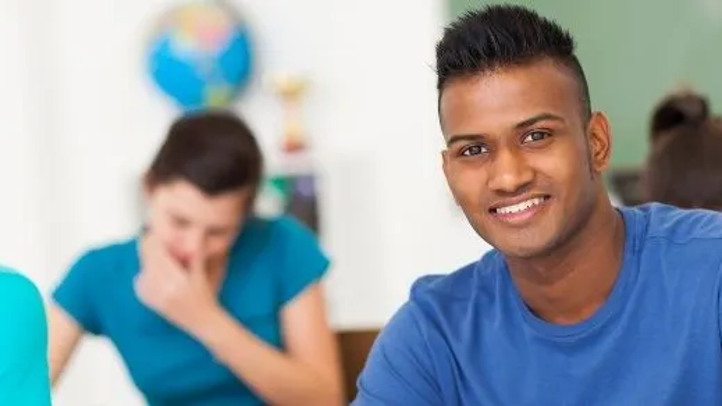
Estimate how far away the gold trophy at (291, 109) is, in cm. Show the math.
Edge pixels: (291, 75), (291, 153)
Physical size ≈ 25.6 cm
Size in the image = 153 - 75 = 78 px
Focal length ≈ 1400 px
Distance = focal length * physical size / size in the image = 1400 * 25.6 / 78 = 459.5 cm
